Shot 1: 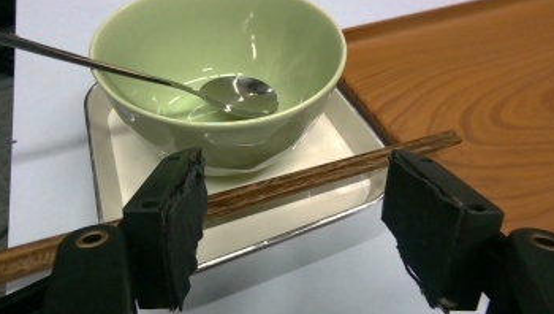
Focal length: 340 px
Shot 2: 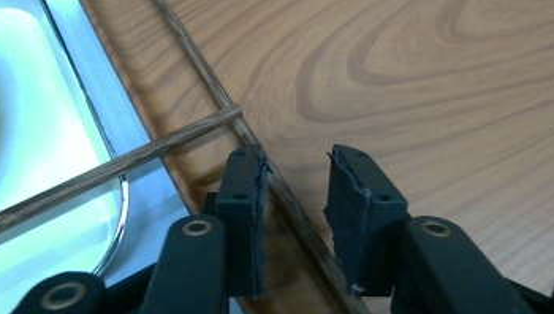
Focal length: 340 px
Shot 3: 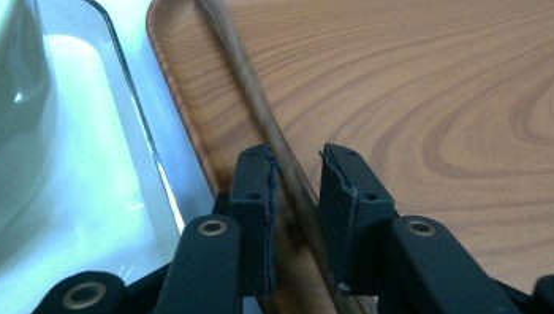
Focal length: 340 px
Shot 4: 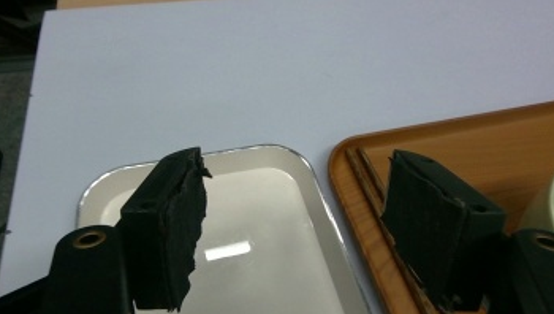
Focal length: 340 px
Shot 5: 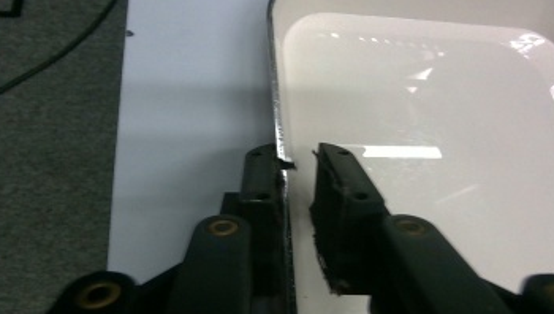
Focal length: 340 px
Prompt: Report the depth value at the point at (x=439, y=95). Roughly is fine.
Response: The depth is 14 centimeters.

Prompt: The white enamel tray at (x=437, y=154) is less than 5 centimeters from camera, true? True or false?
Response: False.

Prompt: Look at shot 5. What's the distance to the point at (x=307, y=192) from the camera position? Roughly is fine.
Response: That's 11 centimeters.

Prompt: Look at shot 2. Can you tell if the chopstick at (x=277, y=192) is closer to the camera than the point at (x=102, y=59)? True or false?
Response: True.

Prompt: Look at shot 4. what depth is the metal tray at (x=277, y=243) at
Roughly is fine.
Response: Maybe 22 centimeters.

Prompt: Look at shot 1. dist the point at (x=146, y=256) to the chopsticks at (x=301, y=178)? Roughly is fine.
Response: That's roughly 11 centimeters.

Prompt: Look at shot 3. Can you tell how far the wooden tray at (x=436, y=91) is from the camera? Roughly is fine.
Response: That's 15 centimeters.

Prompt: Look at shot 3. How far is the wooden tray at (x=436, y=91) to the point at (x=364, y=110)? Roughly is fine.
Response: 4 centimeters or so.

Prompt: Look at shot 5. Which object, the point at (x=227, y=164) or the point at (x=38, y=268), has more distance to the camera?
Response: The point at (x=38, y=268) is the more distant one.

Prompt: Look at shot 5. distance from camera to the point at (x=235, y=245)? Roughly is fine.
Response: The camera is 6 centimeters from the point at (x=235, y=245).

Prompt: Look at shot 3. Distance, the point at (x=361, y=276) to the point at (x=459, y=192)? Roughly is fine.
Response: 7 centimeters

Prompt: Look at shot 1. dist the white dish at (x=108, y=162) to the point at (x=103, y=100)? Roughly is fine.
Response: Straight line: 5 centimeters.

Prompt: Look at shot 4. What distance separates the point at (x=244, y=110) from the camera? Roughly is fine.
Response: I'd estimate 29 centimeters.

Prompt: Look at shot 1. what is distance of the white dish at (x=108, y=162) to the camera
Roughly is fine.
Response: Its depth is about 19 centimeters.

